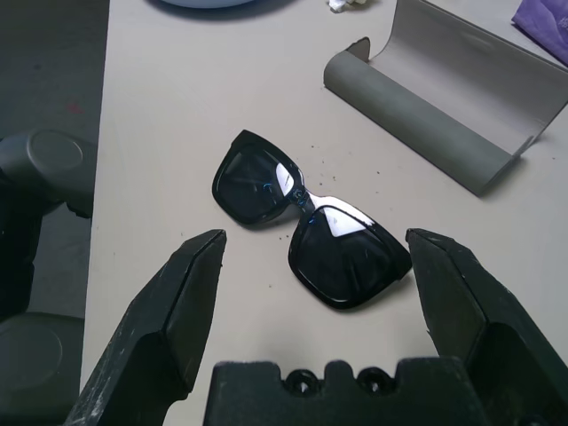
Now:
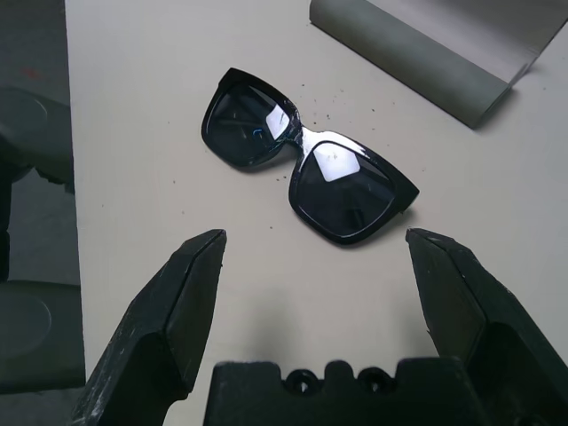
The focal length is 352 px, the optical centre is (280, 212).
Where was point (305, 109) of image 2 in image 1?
[312, 171]
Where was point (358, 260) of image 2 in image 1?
[352, 325]
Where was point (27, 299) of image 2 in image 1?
[42, 331]
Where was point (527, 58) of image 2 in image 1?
[534, 129]
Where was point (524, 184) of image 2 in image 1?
[529, 255]
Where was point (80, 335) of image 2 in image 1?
hidden
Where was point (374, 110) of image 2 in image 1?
[380, 174]
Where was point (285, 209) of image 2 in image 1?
[284, 269]
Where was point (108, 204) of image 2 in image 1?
[120, 254]
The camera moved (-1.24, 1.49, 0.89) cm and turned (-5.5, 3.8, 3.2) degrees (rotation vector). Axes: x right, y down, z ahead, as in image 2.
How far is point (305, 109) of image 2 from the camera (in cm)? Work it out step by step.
Match in image 1: (312, 171)
Lens distortion: small
Without the rotation = (312, 171) rotated by (5.5, -3.8, -3.2) degrees = (286, 135)
Shift in y = 135 - 109 = 26 px
Pixels from centre = 135 - 212 = -77 px
Depth = (focal length · move down - pixels from centre · move ahead) / shift = (352 · 1.49 - (-77) · 0.89) / 26 = (524.48 - (-68.53)) / 26 = 593.01 / 26 = 22.8 cm
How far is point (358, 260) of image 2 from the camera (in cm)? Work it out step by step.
Match in image 1: (352, 325)
Lens distortion: small
Without the rotation = (352, 325) rotated by (5.5, -3.8, -3.2) degrees = (332, 284)
Shift in x = 332 - 358 = -26 px
Pixels from centre = 332 - 280 = 52 px
Depth = (focal length · move right - pixels from centre · move ahead) / shift = (352 · (-1.24) - 52 · 0.89) / (-26) = (-436.48 - 46.28) / (-26) = -482.76 / (-26) = 18.6 cm
